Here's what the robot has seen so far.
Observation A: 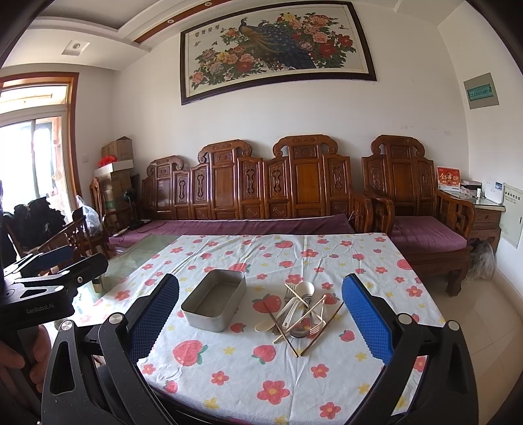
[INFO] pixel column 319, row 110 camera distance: 4.6 ft
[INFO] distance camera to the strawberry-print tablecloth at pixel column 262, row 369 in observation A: 1.1 ft
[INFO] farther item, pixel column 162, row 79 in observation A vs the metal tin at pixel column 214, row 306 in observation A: Pixel column 162, row 79 in observation A
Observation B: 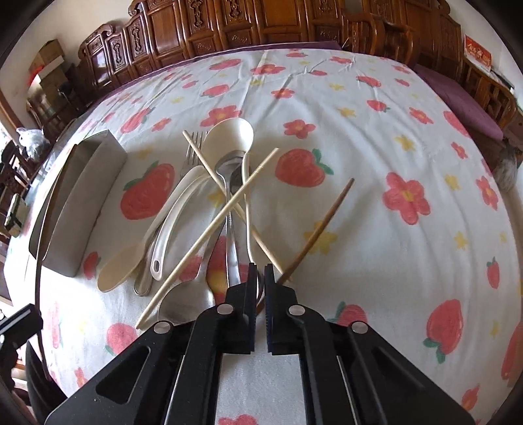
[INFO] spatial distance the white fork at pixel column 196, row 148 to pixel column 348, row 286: 0.6 ft
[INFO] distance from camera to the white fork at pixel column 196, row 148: 0.6 ft
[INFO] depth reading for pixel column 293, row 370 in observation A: 1.0 ft
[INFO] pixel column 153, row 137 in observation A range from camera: 6.1 ft
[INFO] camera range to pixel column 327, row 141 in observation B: 0.6 ft
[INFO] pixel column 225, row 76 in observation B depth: 1.1 ft
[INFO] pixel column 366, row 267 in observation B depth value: 0.4 ft
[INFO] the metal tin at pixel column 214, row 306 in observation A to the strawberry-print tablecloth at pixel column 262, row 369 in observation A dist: 0.8 ft
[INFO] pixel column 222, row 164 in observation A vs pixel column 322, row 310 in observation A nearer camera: Pixel column 322, row 310 in observation A
